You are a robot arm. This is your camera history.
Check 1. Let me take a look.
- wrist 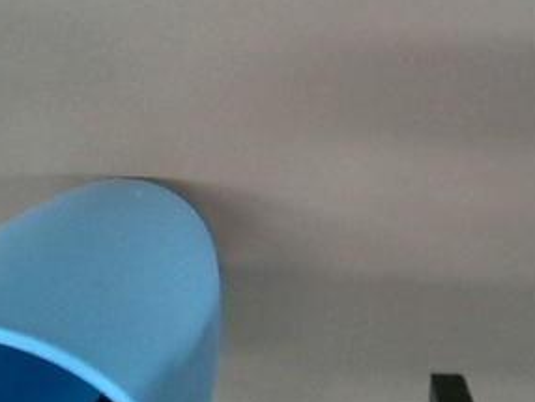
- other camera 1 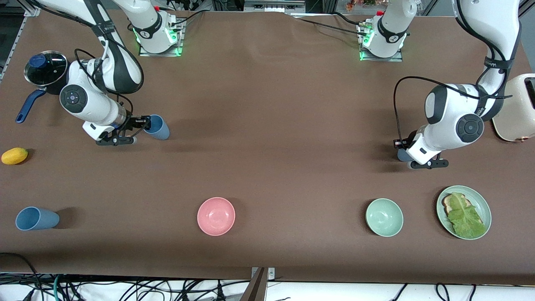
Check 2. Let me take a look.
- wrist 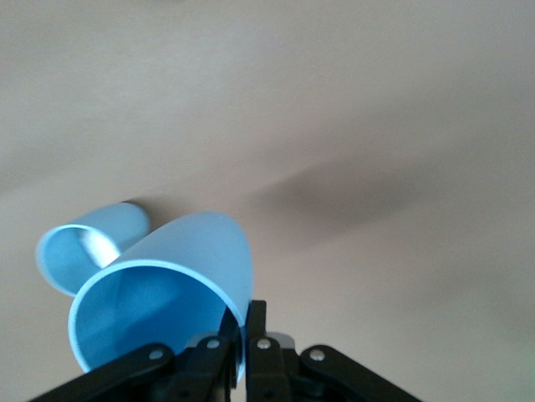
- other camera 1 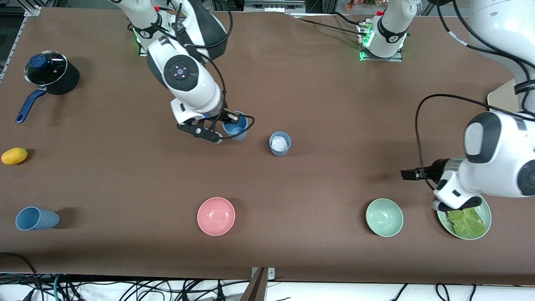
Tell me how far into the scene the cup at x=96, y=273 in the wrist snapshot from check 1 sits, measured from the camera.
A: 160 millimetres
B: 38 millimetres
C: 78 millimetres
A
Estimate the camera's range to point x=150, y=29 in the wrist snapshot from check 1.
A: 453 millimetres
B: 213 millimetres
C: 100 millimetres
B
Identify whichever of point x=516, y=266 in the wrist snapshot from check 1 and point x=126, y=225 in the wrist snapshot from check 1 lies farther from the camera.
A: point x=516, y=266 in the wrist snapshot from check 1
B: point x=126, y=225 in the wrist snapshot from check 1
A
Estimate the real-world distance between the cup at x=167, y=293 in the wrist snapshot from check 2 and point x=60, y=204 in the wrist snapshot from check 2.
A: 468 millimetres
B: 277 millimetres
B
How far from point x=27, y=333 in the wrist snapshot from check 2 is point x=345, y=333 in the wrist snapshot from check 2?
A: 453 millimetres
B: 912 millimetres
A
